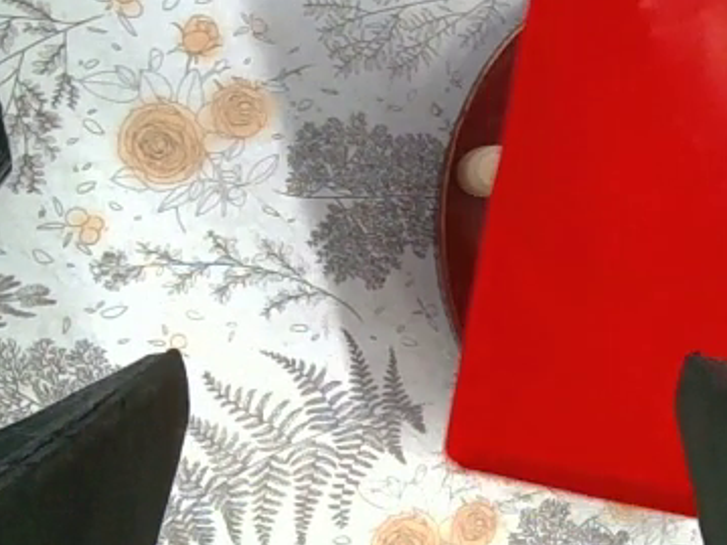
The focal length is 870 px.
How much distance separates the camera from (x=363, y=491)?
0.447 metres

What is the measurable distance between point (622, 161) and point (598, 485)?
16.8 cm

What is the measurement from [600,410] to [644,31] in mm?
167

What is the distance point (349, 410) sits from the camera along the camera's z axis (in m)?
0.446

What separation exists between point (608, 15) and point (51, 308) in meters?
0.269

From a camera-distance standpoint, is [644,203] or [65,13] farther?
[65,13]

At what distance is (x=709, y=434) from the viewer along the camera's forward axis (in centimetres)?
12.9

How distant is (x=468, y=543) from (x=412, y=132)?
223 millimetres

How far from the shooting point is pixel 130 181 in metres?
0.412

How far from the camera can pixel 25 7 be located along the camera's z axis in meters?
0.399

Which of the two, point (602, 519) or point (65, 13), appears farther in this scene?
point (602, 519)

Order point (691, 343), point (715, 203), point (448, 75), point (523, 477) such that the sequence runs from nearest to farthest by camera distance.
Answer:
point (715, 203) → point (691, 343) → point (523, 477) → point (448, 75)

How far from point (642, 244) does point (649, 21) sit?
84 mm

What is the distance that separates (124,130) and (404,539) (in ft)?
0.808

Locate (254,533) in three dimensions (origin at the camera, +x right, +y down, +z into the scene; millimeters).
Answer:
(-51, 126, 426)

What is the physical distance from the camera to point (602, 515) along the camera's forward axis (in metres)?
0.499

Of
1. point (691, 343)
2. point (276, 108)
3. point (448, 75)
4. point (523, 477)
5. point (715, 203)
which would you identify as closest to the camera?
point (715, 203)

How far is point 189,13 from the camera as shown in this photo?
0.425 m

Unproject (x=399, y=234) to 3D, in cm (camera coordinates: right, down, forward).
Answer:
(2.1, -2.0, 46.0)

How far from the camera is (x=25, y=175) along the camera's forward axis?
397 millimetres

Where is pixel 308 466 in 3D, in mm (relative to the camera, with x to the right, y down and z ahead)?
(-26, 96, 437)

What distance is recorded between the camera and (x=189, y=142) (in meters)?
0.423

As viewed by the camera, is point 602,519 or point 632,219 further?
point 602,519
